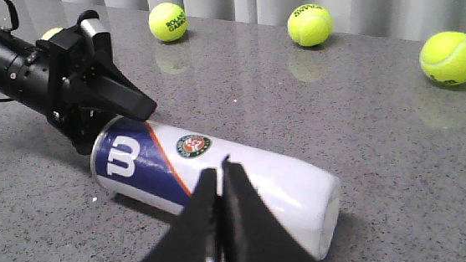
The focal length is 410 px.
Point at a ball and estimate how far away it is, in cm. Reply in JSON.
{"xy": [450, 54], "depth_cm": 50.0}
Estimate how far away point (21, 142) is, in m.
0.509
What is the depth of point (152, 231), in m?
0.366
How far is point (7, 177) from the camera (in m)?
0.451
